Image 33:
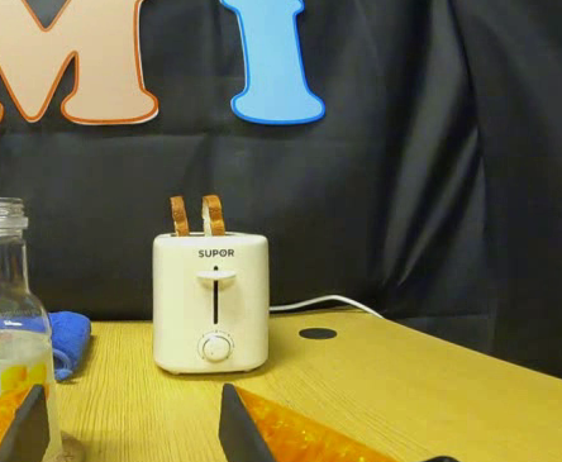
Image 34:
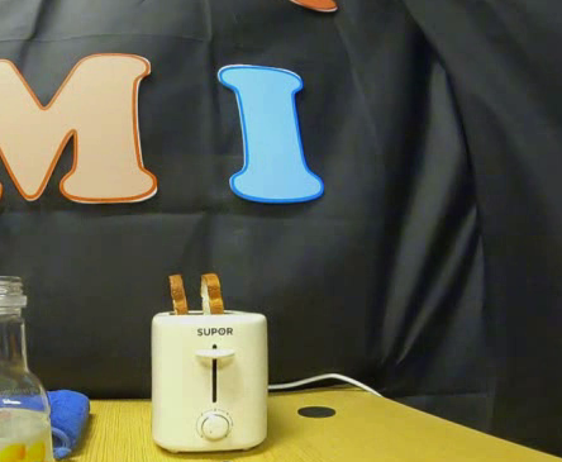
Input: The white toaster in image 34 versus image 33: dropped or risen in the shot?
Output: dropped
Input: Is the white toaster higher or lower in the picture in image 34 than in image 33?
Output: lower
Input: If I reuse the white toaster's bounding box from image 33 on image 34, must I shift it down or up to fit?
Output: down
